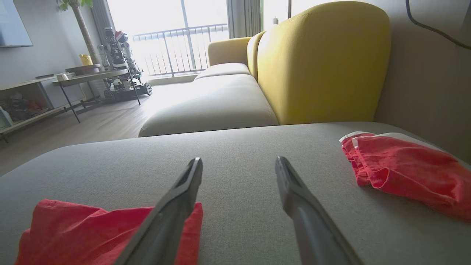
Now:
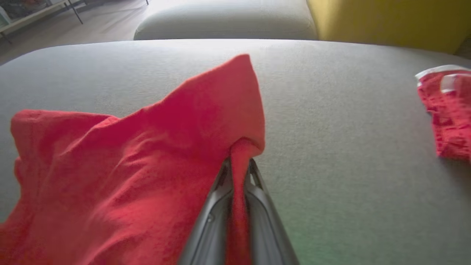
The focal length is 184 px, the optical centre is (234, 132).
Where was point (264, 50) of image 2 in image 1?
[242, 136]
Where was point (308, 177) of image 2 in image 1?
[281, 209]
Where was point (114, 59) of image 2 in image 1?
[135, 153]
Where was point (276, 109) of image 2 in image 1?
[256, 172]
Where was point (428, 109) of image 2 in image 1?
[348, 159]
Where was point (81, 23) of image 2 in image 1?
[79, 122]
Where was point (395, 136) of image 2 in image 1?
[330, 178]
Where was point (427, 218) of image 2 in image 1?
[355, 221]
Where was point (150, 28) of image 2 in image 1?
[153, 127]
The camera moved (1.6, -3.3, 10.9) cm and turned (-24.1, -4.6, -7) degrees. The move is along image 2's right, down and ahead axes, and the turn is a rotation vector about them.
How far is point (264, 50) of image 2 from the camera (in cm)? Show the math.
Same point in image 1: (242, 136)
Lens distortion: small
With the camera's turn undone = (242, 136) rotated by (24.1, 4.6, 7) degrees = (263, 56)
Parallax in y = 56 - 50 = 6 px, too small to triangulate
Depth by eye: about 30.0 cm
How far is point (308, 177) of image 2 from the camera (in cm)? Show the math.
Same point in image 1: (281, 209)
Lens distortion: small
With the camera's turn undone = (281, 209) rotated by (24.1, 4.6, 7) degrees = (288, 134)
Parallax in y = 134 - 177 = -43 px
Pixels from centre = 134 - 132 = 2 px
Depth = (focal length * move down - pixels from centre * move ahead) / parallax = (184 * (-3.3) - 2 * 10.9) / (-43) = (-607.2 - 21.8) / (-43) = -629 / (-43) = 14.6 cm
